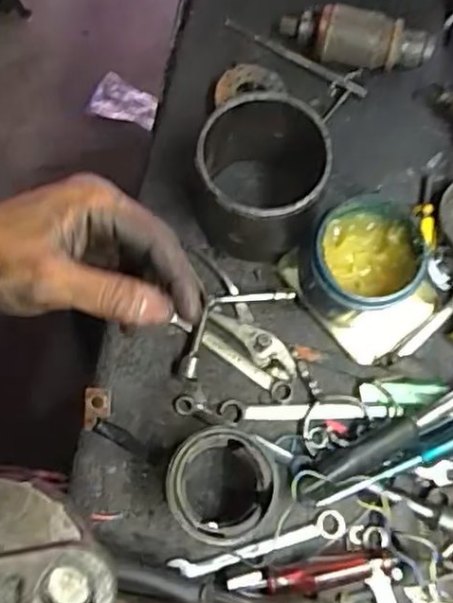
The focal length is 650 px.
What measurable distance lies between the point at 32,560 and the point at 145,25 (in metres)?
1.689

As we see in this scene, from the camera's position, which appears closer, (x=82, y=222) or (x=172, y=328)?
(x=82, y=222)

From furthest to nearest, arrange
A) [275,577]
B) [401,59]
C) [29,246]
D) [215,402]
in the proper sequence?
[401,59]
[215,402]
[275,577]
[29,246]

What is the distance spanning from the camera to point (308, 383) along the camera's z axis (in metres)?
0.566

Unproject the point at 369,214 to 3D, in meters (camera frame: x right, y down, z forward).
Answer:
(0.121, -0.074, 0.551)

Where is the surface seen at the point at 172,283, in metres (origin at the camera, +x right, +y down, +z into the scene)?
(-0.029, -0.010, 0.341)

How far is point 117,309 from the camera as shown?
0.328m

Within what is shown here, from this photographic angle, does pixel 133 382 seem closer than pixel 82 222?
No

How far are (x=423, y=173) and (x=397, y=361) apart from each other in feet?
0.624

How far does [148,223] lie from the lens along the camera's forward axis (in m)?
0.341

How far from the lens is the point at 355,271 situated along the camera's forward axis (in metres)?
0.560

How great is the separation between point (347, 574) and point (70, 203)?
0.363 metres

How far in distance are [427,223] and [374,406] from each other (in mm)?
175

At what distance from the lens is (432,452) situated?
53.7 cm

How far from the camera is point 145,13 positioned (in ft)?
5.467

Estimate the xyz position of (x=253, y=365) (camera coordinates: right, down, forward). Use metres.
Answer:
(0.024, 0.056, 0.576)

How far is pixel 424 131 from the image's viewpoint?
0.642m

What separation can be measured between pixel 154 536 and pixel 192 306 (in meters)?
0.270

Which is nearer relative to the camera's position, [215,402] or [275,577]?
[275,577]

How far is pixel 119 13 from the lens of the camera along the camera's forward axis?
65.82 inches

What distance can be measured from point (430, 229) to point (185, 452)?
12.00 inches

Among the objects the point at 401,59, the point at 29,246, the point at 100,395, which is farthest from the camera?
the point at 401,59

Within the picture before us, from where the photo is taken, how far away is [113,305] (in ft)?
1.073
